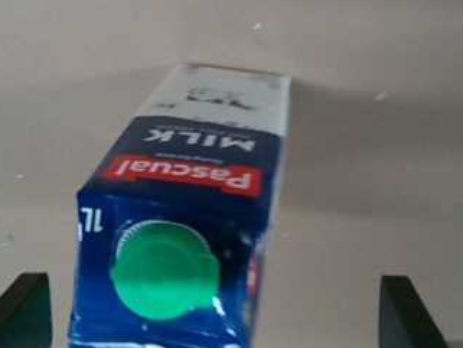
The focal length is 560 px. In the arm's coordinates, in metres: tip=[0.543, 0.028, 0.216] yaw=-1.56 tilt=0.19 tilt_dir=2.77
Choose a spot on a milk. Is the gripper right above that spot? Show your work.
Milk: at (176, 243)
Where the gripper would land: (223, 266)
Error right in the picture ≈ -0.015 m
Error up in the picture ≈ 0.008 m
Picture right, in the arm's axes = (cos(yaw), sin(yaw)) = (cos(-1.56), sin(-1.56)) = (0.011, -1.000)
Picture up, in the arm's axes = (-sin(yaw), cos(yaw)) = (1.000, 0.011)
Move = error right × picture right + error up × picture up = -0.015 × (0.011, -1.000) + 0.008 × (1.000, 0.011) = (0.008, 0.015) m
New position = tip + move = (0.543, 0.028) + (0.008, 0.015) = (0.551, 0.043) m
Length of the move = √(0.008² + 0.015²) = 0.017 m
Lined up (within 0.02 m)? 0.017 < 0.02, so yes
